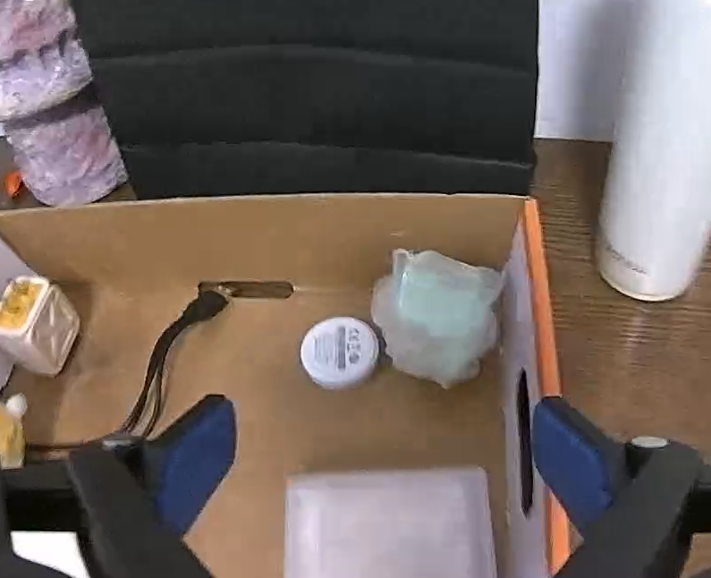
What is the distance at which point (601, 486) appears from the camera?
98 mm

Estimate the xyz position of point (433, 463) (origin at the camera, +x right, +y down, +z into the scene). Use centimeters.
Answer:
(3.6, 8.3, 30.6)

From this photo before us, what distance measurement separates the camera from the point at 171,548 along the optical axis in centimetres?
6.8

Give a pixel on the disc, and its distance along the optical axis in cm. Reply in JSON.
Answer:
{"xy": [342, 349], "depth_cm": 34.2}

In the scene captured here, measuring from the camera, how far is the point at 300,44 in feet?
1.041

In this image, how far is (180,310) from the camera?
383 millimetres

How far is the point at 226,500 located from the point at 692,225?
26.5cm

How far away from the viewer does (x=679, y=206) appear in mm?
288

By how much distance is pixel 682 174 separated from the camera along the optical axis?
27.4 cm

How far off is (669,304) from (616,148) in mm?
99

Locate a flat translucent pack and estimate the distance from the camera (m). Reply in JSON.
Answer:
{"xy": [389, 528], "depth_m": 0.252}

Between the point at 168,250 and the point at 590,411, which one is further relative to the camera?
the point at 168,250

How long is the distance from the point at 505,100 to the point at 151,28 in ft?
0.624

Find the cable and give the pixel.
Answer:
[198, 310]

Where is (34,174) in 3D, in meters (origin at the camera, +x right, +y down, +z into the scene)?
(-0.233, -0.080, 0.436)

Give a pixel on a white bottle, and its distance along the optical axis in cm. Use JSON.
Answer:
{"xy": [680, 107], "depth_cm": 24.9}

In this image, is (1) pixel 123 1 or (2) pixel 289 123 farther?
(2) pixel 289 123

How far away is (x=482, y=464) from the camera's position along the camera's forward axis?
0.302 meters

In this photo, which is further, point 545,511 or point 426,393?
point 426,393

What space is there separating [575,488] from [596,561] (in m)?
0.047

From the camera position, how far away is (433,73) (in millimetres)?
307
